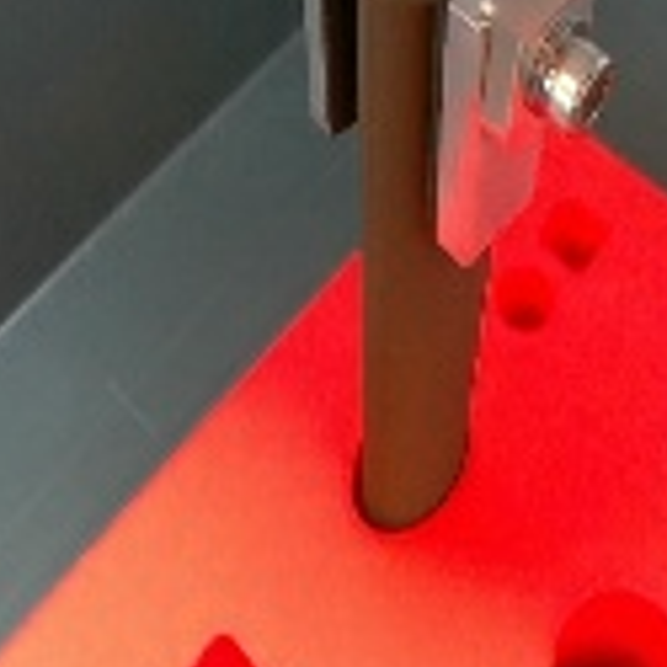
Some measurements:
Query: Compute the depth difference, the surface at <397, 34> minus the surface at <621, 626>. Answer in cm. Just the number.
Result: -9.3
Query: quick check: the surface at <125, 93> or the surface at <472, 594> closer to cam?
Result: surface at <472, 594>
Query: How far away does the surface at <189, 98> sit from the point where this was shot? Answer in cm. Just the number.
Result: 34.8
